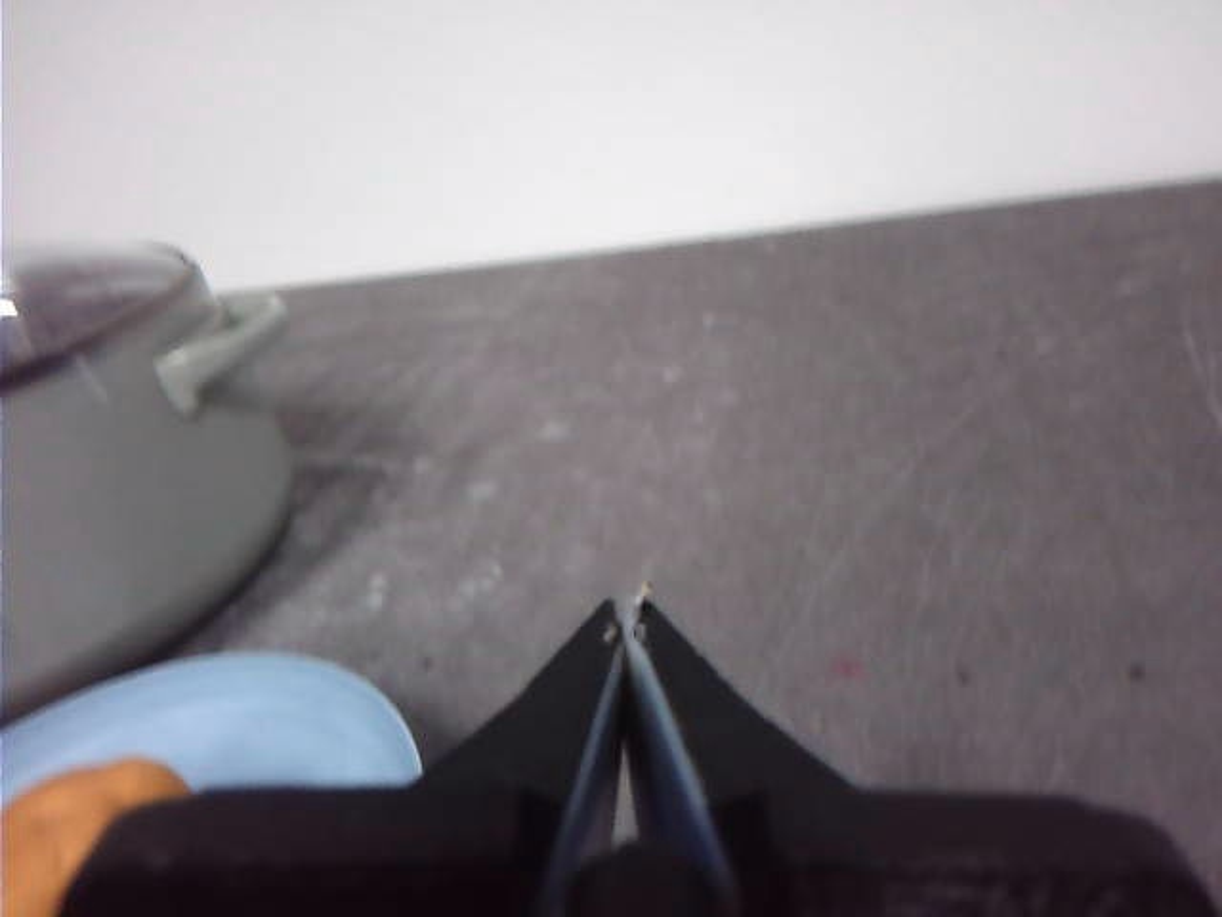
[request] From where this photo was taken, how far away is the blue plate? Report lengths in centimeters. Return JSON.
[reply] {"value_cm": 32}
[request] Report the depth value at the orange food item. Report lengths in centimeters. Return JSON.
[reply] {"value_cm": 22}
